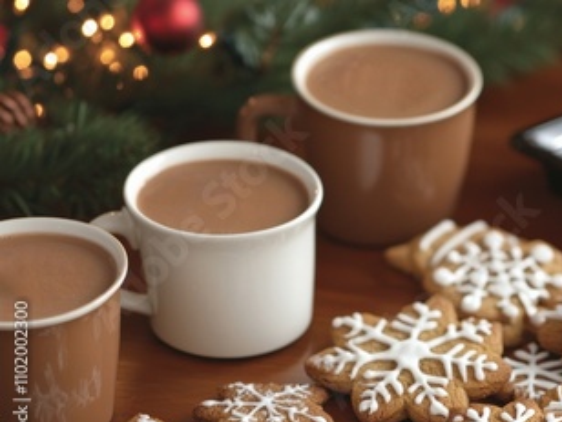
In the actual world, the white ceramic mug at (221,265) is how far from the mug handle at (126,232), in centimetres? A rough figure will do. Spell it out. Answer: Five centimetres.
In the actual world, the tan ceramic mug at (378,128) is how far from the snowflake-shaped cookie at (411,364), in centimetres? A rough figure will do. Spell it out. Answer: Thirteen centimetres.
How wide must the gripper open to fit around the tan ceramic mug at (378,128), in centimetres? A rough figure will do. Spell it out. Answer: Nine centimetres.
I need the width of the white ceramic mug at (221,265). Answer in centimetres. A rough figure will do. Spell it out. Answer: Ten centimetres.
